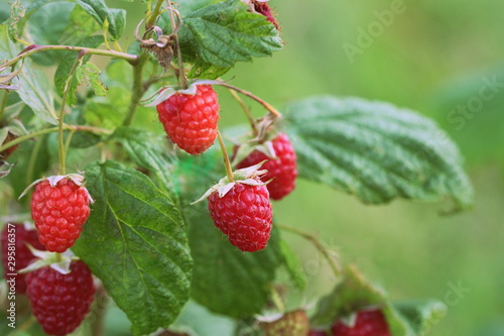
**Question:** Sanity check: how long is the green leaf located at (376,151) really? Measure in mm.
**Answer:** It comes to about 80 millimetres.

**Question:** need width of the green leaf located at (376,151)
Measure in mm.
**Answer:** 41 millimetres

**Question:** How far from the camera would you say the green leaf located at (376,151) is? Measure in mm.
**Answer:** Around 420 millimetres.

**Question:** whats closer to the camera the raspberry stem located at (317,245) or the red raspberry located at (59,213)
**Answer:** Should be the red raspberry.

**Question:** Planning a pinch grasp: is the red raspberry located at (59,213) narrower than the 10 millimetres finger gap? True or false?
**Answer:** False

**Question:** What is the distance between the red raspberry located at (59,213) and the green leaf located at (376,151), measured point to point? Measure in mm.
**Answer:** About 169 millimetres apart.

